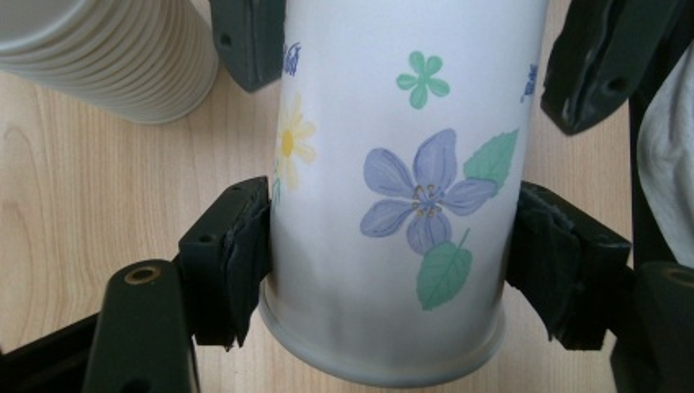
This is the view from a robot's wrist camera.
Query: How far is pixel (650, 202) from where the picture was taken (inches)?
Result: 8.3 in
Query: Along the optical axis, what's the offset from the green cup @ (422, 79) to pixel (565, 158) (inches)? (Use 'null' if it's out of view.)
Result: null
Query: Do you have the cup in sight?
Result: yes
